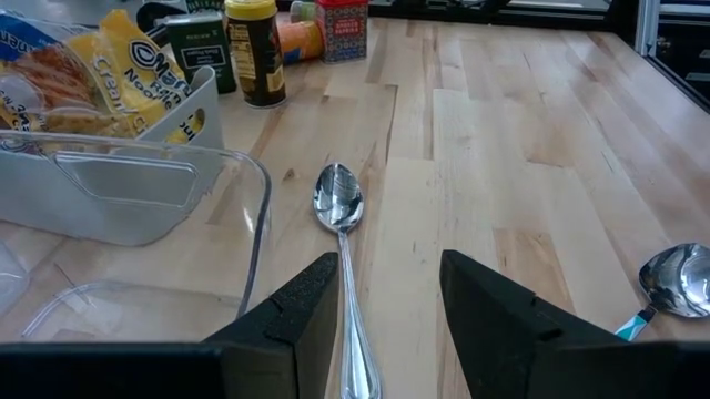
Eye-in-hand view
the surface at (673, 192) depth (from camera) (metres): 0.310
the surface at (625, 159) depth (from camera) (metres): 0.344
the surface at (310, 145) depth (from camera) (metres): 0.351
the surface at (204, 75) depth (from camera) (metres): 0.286
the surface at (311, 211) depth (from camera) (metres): 0.285
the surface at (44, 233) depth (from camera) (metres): 0.262
